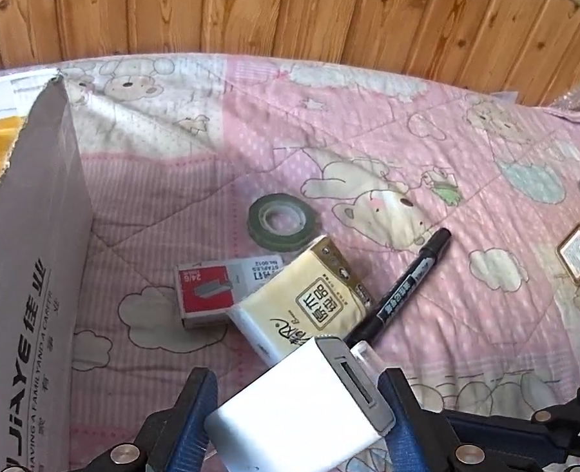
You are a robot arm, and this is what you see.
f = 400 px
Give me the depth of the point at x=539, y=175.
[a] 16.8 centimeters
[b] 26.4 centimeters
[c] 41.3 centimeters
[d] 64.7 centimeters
c
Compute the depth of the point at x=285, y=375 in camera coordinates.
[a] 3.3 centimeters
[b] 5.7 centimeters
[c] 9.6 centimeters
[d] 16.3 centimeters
c
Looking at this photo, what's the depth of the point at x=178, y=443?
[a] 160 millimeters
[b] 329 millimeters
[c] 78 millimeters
c
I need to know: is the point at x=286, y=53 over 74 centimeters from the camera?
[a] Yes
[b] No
b
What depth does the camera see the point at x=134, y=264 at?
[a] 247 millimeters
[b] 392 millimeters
a
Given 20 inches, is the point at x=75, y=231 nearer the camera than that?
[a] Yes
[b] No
a
